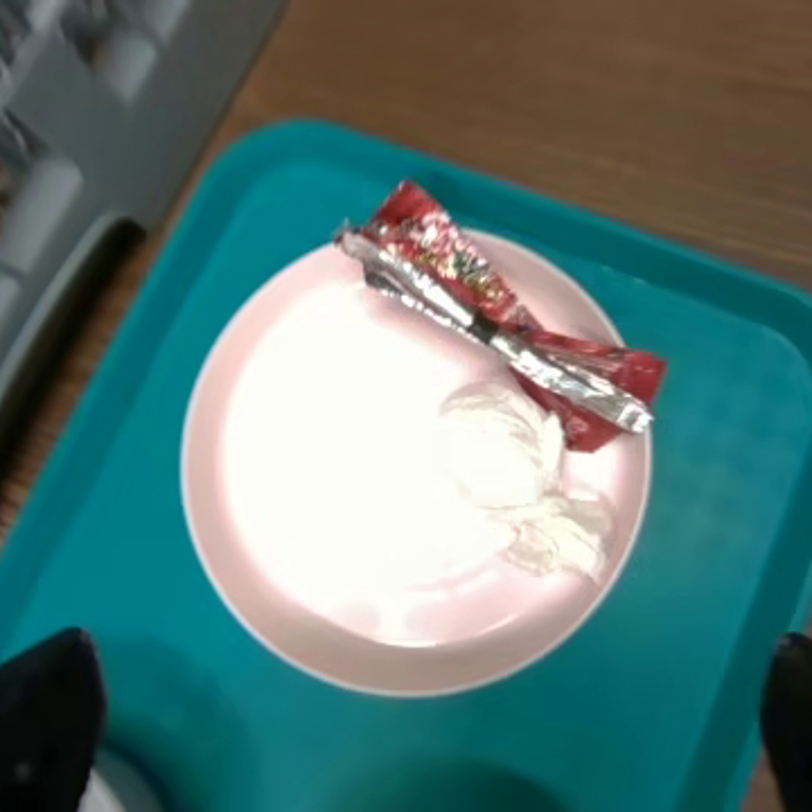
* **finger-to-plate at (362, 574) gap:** 20.6 centimeters
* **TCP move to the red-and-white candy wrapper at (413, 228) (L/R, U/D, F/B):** left by 0.7 centimeters, up by 1.4 centimeters, forward by 21.9 centimeters
